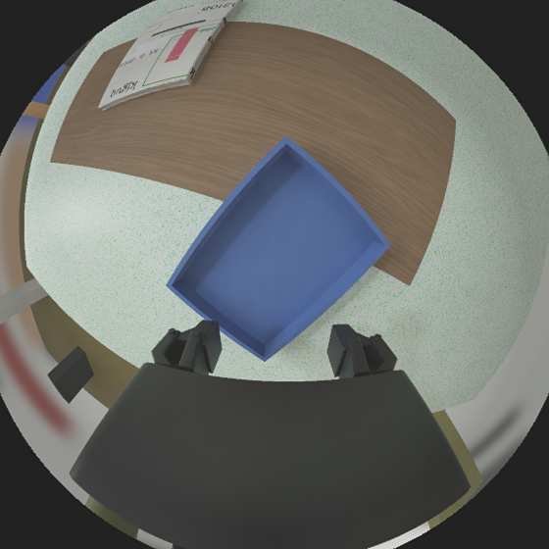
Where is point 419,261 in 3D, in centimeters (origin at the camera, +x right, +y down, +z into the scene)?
(14.7, -1.3, 14.9)

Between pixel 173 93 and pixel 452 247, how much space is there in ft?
1.123

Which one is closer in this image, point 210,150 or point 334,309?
point 210,150

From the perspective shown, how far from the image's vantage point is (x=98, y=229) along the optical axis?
0.145 meters

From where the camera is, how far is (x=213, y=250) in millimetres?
148

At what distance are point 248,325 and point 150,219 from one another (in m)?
0.139

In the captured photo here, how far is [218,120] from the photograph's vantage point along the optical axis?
11.5cm

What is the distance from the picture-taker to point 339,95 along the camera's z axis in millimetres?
104

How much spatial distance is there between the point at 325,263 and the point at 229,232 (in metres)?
0.082

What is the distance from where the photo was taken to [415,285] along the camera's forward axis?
0.518ft

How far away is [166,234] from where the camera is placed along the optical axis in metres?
0.148

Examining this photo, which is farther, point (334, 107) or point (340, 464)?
point (334, 107)

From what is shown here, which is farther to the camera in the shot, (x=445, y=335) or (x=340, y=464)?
(x=445, y=335)

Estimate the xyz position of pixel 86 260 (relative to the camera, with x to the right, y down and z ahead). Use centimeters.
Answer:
(-24.9, -1.9, 15.6)

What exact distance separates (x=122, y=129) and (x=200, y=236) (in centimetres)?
17.4

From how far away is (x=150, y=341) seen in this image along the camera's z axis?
0.188 meters

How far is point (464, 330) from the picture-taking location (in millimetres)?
180
